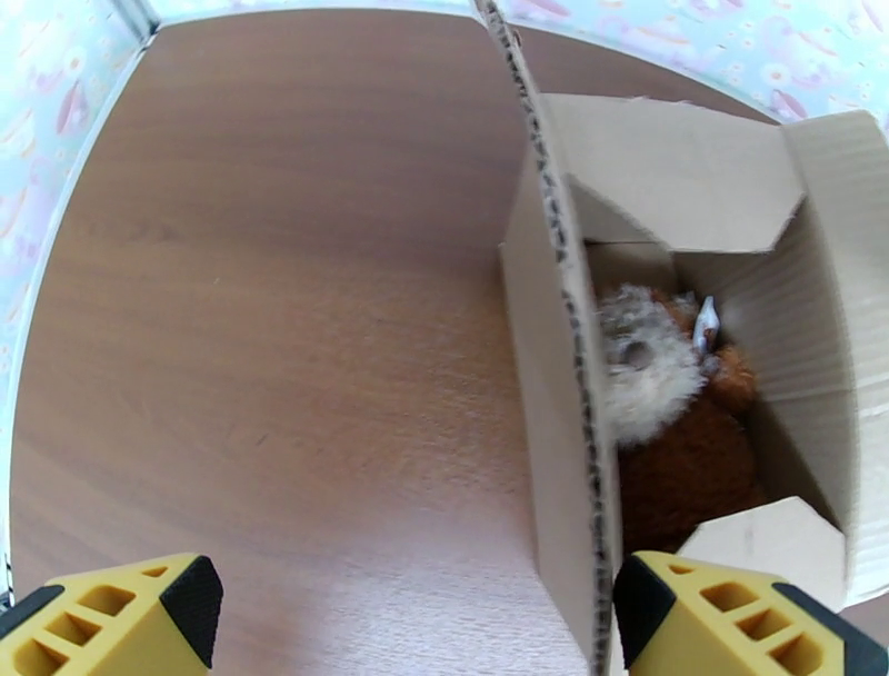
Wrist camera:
shift to point the jaws at the box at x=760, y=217: Right: 13.5 cm, up: 6.6 cm
the box distance to camera: 14.3 cm
